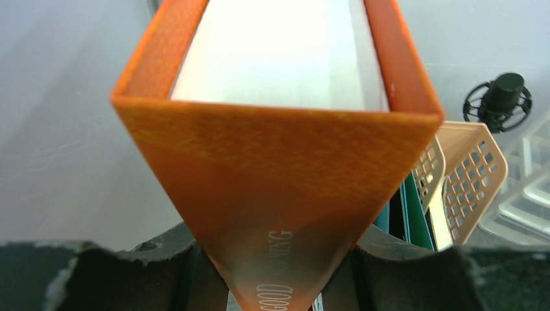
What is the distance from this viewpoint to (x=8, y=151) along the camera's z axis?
0.19 m

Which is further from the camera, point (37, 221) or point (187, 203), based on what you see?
point (37, 221)

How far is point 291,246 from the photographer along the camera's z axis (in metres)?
0.09

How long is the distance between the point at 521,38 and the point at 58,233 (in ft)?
2.50

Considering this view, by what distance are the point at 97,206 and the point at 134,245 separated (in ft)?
0.89

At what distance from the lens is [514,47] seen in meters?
0.54

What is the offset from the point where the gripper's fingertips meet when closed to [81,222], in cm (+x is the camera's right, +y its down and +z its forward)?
(-19.1, 4.6, 12.2)

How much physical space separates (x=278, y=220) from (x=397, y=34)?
0.05 meters

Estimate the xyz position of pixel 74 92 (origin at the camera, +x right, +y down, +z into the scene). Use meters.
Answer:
(-0.190, -0.059, 0.257)

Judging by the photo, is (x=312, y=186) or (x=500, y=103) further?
(x=500, y=103)

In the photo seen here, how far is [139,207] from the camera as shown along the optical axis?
0.40 m

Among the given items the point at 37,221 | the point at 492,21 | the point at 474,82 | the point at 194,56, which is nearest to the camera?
the point at 194,56

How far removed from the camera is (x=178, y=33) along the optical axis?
0.07m

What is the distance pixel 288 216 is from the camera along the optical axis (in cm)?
7.1

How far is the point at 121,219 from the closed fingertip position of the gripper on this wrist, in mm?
288

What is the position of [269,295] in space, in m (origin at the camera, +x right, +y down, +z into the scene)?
(-0.005, 0.066, 0.133)

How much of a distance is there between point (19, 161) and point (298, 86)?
0.775ft

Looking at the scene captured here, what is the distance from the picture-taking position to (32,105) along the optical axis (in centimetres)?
21.0

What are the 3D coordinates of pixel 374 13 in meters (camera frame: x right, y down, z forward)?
(0.024, -0.036, 0.071)

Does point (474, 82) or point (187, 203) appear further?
point (474, 82)

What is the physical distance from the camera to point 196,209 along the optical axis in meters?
0.07

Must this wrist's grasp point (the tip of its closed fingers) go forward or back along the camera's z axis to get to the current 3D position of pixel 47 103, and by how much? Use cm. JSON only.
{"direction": "forward", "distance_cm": 7.6}

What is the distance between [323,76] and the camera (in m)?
0.07

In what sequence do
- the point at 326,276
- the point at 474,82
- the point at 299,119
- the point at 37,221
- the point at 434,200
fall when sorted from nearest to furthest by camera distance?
the point at 299,119 < the point at 326,276 < the point at 37,221 < the point at 434,200 < the point at 474,82

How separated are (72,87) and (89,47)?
0.05 metres

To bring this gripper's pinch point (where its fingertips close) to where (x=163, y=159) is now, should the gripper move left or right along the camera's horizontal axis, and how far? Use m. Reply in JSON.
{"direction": "left", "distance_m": 0.021}

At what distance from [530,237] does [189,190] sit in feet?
2.42
